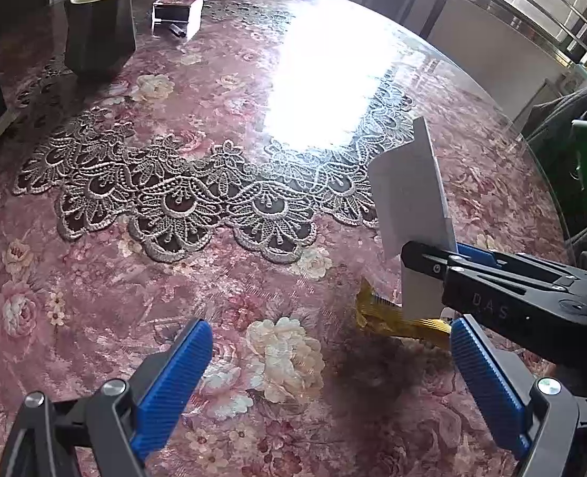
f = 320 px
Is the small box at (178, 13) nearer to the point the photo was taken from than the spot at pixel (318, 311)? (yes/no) no
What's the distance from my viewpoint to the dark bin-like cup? Looks like 25.3 centimetres.
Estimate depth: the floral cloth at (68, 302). I'd estimate 19.4 centimetres.
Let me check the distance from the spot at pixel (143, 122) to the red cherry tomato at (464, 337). I don't see any red cherry tomato in this image.
